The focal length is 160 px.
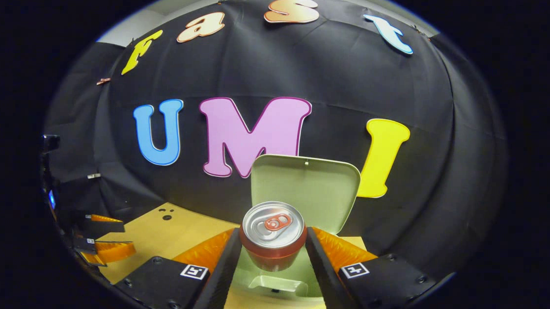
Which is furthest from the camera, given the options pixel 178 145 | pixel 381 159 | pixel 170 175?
pixel 170 175

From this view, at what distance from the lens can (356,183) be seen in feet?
0.76

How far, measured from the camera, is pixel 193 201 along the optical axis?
2.146ft

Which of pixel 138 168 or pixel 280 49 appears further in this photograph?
pixel 138 168

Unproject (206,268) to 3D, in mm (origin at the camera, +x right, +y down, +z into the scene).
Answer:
(-39, 72, 60)

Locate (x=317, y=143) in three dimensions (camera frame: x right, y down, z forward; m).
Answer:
(0.125, -0.036, 0.443)

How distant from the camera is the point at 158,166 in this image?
1.888ft

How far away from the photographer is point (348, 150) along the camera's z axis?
43.0cm

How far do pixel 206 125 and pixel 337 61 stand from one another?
1.548ft

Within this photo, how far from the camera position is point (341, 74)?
370mm

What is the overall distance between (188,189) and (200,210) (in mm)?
156

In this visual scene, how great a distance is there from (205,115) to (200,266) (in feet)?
1.66

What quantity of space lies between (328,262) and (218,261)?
72 mm

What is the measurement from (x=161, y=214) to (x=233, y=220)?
435 mm

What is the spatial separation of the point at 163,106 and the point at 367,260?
2.280 feet

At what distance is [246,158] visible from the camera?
49.4 cm

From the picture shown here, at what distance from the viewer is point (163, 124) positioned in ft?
1.60

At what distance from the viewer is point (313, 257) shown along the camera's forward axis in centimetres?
9.4

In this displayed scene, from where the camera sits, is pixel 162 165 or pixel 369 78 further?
pixel 162 165

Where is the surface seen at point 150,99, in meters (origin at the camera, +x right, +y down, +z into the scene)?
(-0.512, -0.272, 0.456)

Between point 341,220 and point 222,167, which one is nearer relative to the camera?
point 341,220

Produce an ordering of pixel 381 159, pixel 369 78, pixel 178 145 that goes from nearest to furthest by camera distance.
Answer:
pixel 369 78, pixel 381 159, pixel 178 145

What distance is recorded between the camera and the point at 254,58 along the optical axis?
397 millimetres
